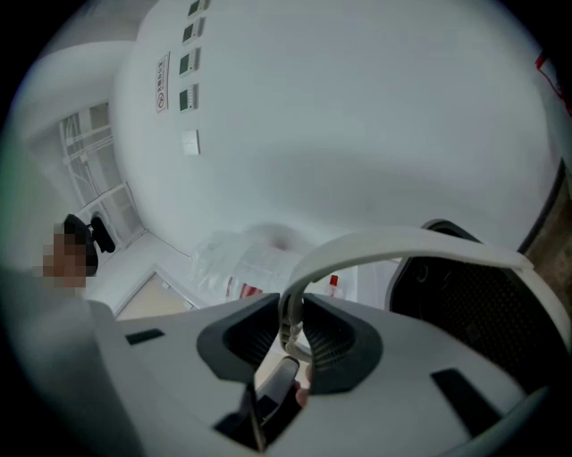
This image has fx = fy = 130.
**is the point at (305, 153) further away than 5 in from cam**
Yep.

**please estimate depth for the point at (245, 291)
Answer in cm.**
Around 31.4 cm.

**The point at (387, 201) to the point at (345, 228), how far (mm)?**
Around 132 mm.

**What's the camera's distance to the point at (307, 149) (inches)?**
Around 11.1 in.

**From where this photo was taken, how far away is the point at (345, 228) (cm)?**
Around 36.1 cm.

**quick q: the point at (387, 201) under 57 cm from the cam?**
Yep.

